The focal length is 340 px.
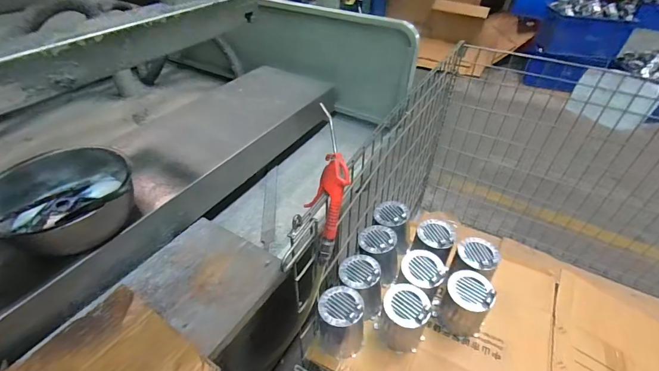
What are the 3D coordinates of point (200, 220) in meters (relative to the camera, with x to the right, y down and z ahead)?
(-0.232, 0.064, 0.603)

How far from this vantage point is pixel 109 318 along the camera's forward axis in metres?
0.457

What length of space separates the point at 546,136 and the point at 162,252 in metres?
1.198

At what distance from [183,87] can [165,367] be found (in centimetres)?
104.0

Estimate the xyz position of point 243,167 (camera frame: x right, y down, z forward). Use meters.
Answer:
(-0.178, -0.037, 0.700)

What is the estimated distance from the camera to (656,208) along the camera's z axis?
1.116 meters

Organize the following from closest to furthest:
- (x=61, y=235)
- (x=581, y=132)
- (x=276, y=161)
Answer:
(x=61, y=235), (x=276, y=161), (x=581, y=132)

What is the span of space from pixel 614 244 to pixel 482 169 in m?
0.549

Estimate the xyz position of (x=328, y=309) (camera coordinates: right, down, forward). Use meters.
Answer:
(-0.003, 0.237, 0.641)

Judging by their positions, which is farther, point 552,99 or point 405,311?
point 552,99

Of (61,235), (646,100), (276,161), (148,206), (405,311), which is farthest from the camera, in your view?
(646,100)

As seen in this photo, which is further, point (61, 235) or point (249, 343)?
point (249, 343)

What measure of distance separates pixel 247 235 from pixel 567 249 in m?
1.318

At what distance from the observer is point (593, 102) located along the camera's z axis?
1019 mm

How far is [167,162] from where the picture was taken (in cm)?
62.9

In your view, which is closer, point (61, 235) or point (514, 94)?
point (61, 235)

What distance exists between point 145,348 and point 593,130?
1298 mm

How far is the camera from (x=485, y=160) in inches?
51.29

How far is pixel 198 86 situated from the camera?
123.6 cm

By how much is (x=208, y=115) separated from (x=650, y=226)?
147.3cm

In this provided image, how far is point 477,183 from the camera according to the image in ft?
4.574

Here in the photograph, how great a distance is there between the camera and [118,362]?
41.6 cm

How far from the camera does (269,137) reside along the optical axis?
0.751 m
